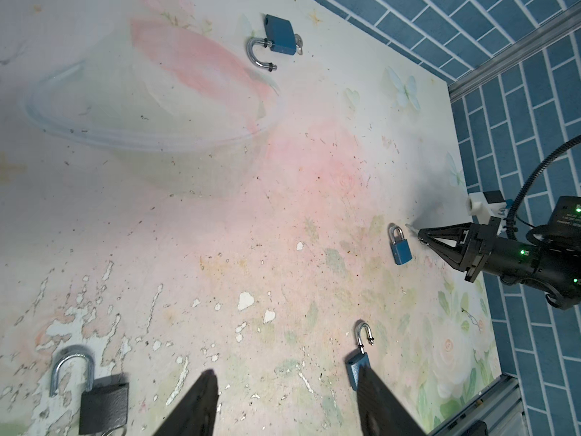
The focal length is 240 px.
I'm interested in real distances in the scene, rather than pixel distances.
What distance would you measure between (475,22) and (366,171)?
0.41m

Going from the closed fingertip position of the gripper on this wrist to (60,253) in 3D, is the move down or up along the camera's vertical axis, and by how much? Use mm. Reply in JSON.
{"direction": "up", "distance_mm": 30}

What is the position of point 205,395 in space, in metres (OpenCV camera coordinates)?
(-0.027, 0.053, 0.074)

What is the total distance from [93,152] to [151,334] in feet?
0.55

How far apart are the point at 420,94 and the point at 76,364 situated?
2.434ft

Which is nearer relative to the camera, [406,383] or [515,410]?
[406,383]

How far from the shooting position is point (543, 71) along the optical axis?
0.59m

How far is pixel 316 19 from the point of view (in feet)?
1.47

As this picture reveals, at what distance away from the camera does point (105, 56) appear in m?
0.26

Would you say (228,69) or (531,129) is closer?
(228,69)

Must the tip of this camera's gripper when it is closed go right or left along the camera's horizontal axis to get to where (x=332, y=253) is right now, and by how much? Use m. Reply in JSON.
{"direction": "right", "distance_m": 0.064}

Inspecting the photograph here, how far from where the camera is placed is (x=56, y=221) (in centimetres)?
20.4

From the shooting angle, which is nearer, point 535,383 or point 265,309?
point 265,309

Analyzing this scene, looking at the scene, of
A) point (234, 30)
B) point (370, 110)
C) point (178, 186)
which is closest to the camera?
point (178, 186)

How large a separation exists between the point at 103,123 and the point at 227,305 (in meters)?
0.21

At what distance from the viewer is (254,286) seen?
0.28 metres

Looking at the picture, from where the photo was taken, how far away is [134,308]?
0.715 feet

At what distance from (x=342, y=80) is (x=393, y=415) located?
48.2cm

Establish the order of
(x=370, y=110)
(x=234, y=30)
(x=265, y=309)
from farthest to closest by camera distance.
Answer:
(x=370, y=110)
(x=234, y=30)
(x=265, y=309)

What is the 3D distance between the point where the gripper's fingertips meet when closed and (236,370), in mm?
196

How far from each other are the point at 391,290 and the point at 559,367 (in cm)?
48.9

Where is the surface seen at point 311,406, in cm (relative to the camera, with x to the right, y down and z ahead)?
(2.6, 21.9, 28.8)

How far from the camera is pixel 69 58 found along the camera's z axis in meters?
0.24

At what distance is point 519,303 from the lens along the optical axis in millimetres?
598

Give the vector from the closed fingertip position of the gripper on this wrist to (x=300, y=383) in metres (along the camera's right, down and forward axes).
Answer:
(0.015, 0.132, 0.198)

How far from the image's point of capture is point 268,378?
0.879 ft

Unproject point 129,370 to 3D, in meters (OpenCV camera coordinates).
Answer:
(-0.144, 0.126, 0.205)
